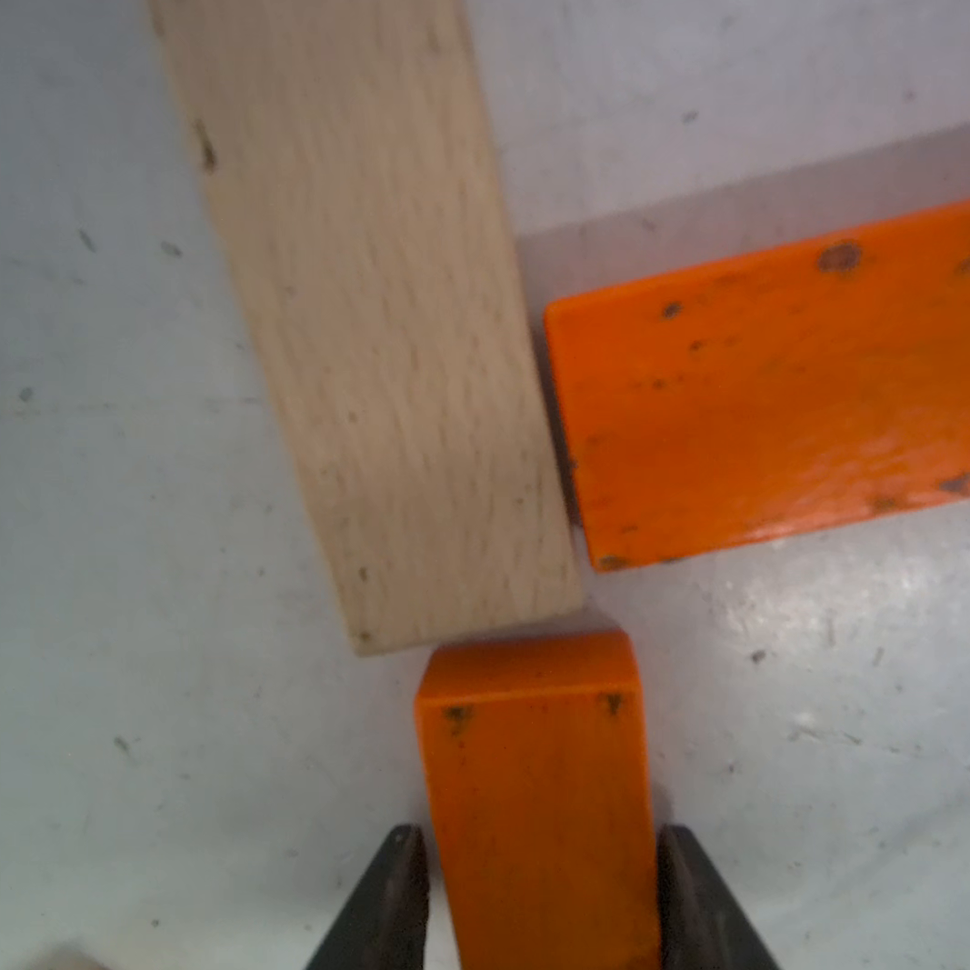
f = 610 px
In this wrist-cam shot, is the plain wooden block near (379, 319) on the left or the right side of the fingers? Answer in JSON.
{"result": "left"}

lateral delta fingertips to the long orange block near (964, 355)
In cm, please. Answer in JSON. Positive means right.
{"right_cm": 4.5}

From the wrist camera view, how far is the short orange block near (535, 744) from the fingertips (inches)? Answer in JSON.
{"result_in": 1.2}

